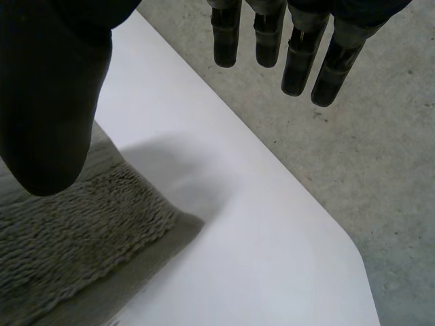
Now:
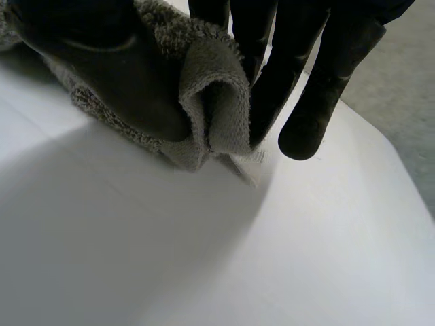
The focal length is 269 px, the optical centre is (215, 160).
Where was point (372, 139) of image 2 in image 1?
[338, 255]
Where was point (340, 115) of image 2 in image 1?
[306, 221]
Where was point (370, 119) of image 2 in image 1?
[340, 221]
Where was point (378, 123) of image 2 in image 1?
[348, 227]
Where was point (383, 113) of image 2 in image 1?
[355, 217]
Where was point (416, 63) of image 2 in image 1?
[393, 173]
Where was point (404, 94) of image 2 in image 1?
[379, 202]
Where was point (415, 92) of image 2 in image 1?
[390, 203]
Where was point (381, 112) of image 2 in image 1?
[353, 215]
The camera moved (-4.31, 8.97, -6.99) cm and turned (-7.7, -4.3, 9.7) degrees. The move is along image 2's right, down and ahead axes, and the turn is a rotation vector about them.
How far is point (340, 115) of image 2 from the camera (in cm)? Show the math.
In image 1: (306, 221)
Lens distortion: small
Without the rotation = (306, 221) rotated by (7.7, 4.3, -9.7) degrees = (333, 167)
Disparity in y = 167 - 115 = 52 px
Pixels from centre = 167 - 160 = 7 px
Depth = (focal length · move down - pixels from centre · move ahead) / disparity = (269 · 8.97 - 7 · (-6.99)) / 52 = (2412.93 - (-48.93)) / 52 = 2461.86 / 52 = 47.3 cm
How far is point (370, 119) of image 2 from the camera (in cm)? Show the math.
In image 1: (340, 221)
Lens distortion: small
Without the rotation = (340, 221) rotated by (7.7, 4.3, -9.7) degrees = (369, 162)
Disparity in y = 162 - 119 = 43 px
Pixels from centre = 162 - 160 = 2 px
Depth = (focal length · move down - pixels from centre · move ahead) / disparity = (269 · 8.97 - 2 · (-6.99)) / 43 = (2412.93 - (-13.98)) / 43 = 2426.91 / 43 = 56.4 cm
